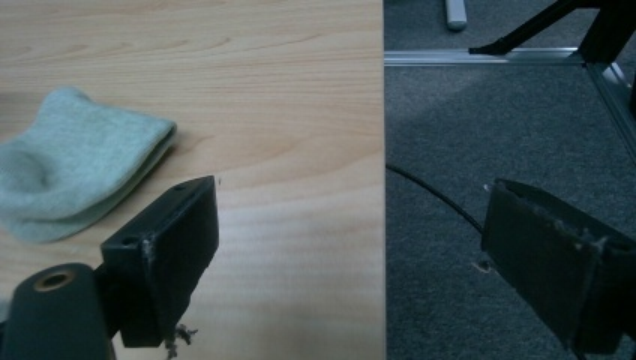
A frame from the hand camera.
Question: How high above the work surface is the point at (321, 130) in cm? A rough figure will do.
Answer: 0 centimeters

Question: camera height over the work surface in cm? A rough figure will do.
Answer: 12 centimeters

